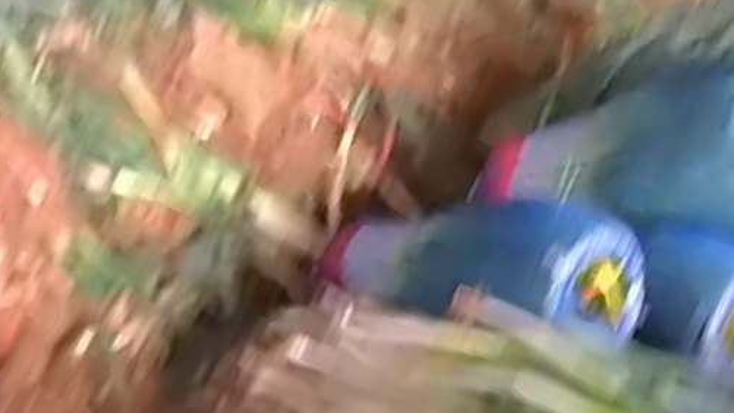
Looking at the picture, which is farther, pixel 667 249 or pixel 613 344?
pixel 667 249

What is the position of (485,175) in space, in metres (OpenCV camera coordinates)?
(0.253, -0.067, 2.007)

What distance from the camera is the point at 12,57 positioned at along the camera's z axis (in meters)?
1.961

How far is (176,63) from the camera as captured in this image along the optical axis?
7.363 feet

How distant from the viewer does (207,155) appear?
2.004 meters

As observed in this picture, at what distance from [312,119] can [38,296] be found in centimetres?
79.2

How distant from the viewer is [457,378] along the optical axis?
140.5cm

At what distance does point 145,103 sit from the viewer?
1980mm

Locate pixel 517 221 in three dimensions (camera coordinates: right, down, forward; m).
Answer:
(0.249, 0.025, 1.546)

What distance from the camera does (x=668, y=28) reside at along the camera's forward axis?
211.0cm

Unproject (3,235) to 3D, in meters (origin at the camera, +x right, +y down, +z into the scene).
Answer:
(-0.612, 0.052, 1.716)

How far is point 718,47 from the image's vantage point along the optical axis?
1.974 metres

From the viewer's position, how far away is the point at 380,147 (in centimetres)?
233.7

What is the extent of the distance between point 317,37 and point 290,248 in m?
0.570

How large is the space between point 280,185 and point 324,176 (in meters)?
0.112

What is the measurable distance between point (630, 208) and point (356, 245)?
52.0cm

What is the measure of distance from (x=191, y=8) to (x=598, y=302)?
54.70 inches

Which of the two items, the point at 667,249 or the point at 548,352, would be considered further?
the point at 667,249

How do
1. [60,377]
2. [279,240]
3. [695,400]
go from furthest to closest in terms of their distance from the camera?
1. [279,240]
2. [60,377]
3. [695,400]

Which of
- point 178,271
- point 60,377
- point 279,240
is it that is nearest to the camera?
point 60,377

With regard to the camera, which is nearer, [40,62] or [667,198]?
[667,198]

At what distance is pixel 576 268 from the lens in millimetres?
1426

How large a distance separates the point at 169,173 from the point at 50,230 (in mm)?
261
